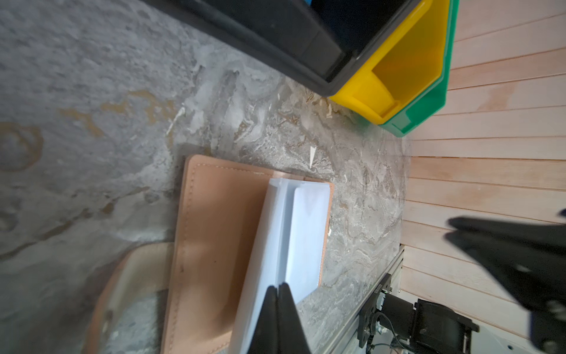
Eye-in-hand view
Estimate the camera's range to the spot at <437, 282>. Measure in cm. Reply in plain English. The camera sees the spot at <437, 282> at a depth of 61.6cm.
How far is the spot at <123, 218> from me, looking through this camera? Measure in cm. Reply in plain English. From where the picture was taken, the spot at <123, 218> is about 8.3cm away.
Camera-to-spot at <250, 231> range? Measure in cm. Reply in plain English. From the look of it, the spot at <250, 231> is 12.7cm from the camera.
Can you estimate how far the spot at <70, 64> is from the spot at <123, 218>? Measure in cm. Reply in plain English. distance from the spot at <123, 218> to the spot at <70, 64> is roughly 5.4cm
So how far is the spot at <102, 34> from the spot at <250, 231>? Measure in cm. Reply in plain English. A straight line from the spot at <102, 34> to the spot at <250, 231> would be 10.8cm long.
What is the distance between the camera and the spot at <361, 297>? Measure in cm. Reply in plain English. In this image, the depth of the spot at <361, 297> is roughly 35.3cm.
